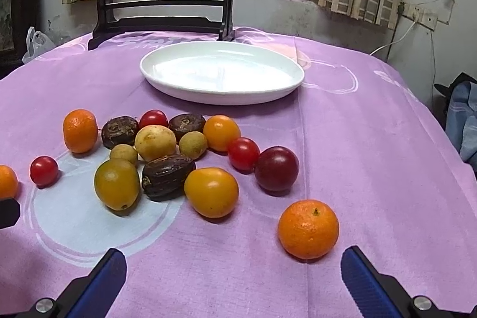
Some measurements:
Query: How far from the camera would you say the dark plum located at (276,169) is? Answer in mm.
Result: 207
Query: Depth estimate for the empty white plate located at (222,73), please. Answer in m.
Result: 0.403
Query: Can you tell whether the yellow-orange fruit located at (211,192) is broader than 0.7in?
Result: yes
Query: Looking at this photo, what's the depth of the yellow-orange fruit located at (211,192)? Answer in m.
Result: 0.181
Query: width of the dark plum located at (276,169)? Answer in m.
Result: 0.037
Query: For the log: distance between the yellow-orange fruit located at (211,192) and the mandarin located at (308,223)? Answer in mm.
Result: 70
